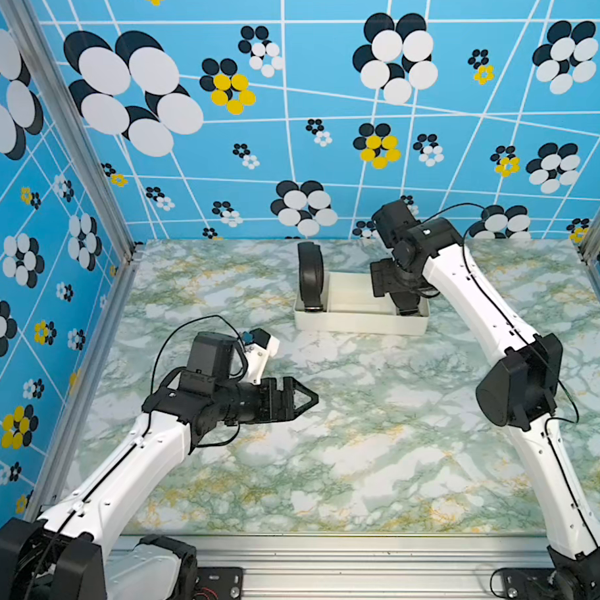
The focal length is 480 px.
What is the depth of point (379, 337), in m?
1.065
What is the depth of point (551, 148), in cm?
104.6
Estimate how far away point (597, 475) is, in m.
0.872
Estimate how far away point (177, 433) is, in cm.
56.6
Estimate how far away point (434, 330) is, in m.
1.073
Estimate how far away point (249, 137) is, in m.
1.036
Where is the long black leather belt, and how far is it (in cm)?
(312, 263), 97.0 cm
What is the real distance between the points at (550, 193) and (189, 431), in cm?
97.6
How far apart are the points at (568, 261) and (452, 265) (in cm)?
67.9
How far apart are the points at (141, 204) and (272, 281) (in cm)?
36.4
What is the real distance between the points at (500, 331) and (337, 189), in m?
0.626
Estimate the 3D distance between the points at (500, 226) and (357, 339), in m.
0.491
